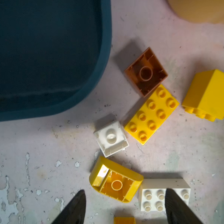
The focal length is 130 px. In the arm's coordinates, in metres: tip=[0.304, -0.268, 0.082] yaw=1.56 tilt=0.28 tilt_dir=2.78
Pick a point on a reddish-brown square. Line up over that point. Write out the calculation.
Reddish-brown square: pixel (145, 71)
Spot straight below the gripper: (118, 150)
Offset right in the picture ≈ 0.027 m
Offset up in the picture ≈ 0.087 m
Picture right, in the arm's axes = (cos(yaw), sin(yaw)) = (cos(1.56), sin(1.56)) = (0.011, 1.000)
Picture up, in the arm's axes = (-sin(yaw), cos(yaw)) = (-1.000, 0.011)
Move = offset right × picture right + offset up × picture up = 0.027 × (0.011, 1.000) + 0.087 × (-1.000, 0.011) = (-0.087, 0.028) m
Goal = tip + move = (0.304, -0.268) + (-0.087, 0.028) = (0.217, -0.240) m
Length of the move = √((-0.087)² + 0.028²) = 0.091 m
Lined up already (within 0.02 m)? 0.091 ≥ 0.02, so no
